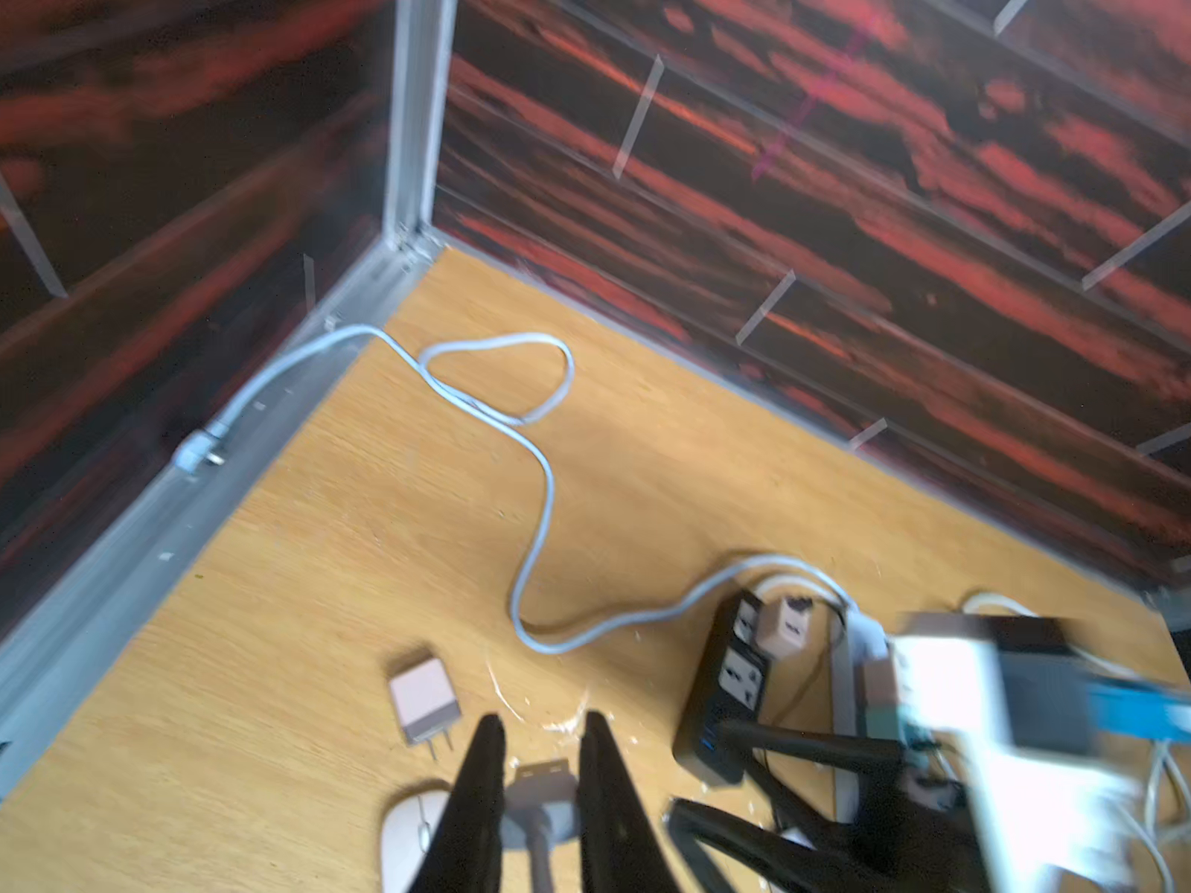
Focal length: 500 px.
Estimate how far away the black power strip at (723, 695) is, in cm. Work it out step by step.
Actual size ≈ 15.8 cm
Edge pixels: (702, 781), (750, 593)
Size in the image = √((750 - 702)² + (781 - 593)²) = 194 px
Distance = focal length × actual size / size in the image = 500 × 15.8 / 194 = 40.7 cm
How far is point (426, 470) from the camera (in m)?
0.477
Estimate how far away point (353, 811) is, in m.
0.338
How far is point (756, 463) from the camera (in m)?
0.608
